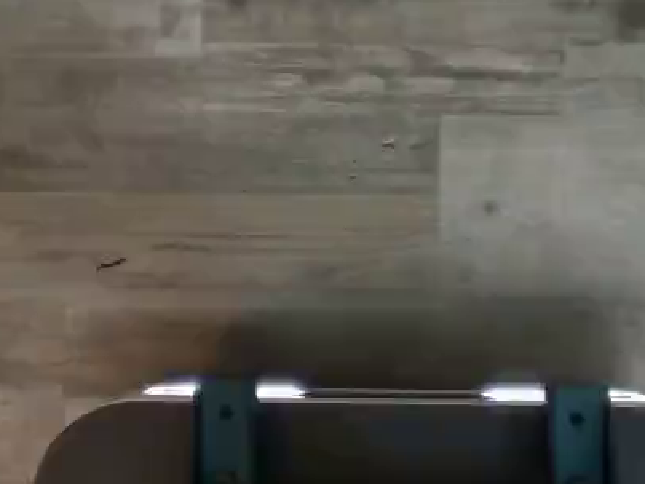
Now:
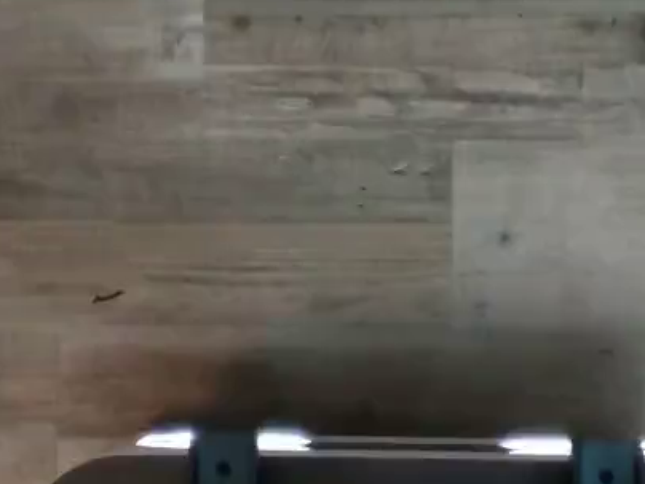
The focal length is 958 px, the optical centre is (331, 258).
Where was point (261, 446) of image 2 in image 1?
[259, 394]
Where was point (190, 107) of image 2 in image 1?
[189, 83]
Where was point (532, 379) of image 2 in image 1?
[514, 341]
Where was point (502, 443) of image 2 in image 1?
[483, 392]
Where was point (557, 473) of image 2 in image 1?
[533, 417]
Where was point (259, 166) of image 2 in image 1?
[255, 139]
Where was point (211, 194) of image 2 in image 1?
[210, 165]
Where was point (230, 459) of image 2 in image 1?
[232, 404]
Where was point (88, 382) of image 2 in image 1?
[93, 345]
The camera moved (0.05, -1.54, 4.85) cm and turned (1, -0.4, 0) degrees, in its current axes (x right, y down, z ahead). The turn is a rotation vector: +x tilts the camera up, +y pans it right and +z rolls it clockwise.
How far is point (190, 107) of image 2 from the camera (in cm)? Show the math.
Same point in image 1: (189, 83)
Lens distortion: small
Corrected for the turn = (189, 83) rotated by (-1, 0.4, 0) degrees = (196, 100)
Shift in y = 100 − 107 = -7 px, too small to triangulate
Depth by eye ≈ 95.7 cm
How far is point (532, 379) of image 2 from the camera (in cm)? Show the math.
Same point in image 1: (514, 341)
Lens distortion: small
Corrected for the turn = (514, 341) rotated by (-1, 0.4, 0) degrees = (521, 358)
Shift in y = 358 − 379 = -21 px
Pixels from centre = 358 − 258 = 100 px
Depth = (focal length × move down − pixels from centre × move ahead) / shift = (958 × (-1.54) − 100 × 4.85) / (-21) = (-1475.32 − 485) / (-21) = -1960.32 / (-21) = 93.3 cm
